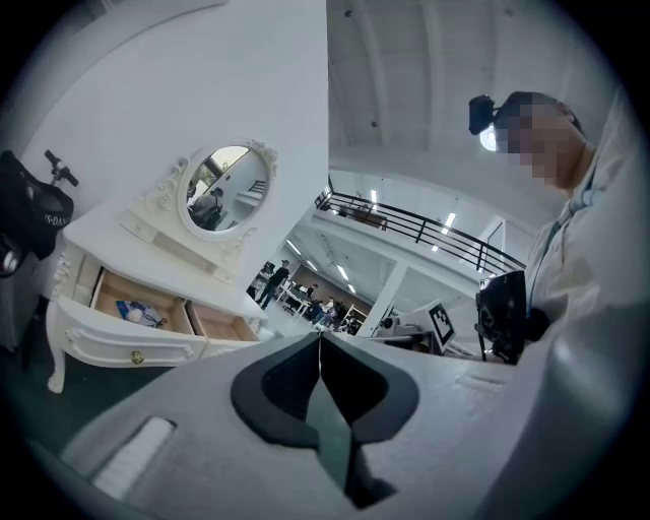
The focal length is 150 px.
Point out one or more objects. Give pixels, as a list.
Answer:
- drawers (131, 310)

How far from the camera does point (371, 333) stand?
83.05 inches

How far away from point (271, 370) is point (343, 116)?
5.36m

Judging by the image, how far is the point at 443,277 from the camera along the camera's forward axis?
2430 millimetres

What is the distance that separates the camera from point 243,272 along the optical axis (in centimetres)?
107.1

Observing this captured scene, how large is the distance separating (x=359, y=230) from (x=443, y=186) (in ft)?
8.34

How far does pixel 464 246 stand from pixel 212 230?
4255mm

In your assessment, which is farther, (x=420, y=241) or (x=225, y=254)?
(x=420, y=241)

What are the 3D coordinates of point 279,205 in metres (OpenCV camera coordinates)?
(-0.328, -0.393, 1.099)

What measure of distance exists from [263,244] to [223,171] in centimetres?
57.9

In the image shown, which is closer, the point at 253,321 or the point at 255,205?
the point at 253,321

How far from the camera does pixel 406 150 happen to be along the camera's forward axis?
3.38 meters

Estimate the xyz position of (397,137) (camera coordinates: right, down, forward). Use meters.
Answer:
(1.971, -3.207, 3.236)

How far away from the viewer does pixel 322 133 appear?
3.629 feet

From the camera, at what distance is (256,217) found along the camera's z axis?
0.98 m

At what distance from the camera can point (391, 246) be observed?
2.88m

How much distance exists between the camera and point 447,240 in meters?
2.83

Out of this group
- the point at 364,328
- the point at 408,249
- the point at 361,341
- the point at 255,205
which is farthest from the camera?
the point at 408,249
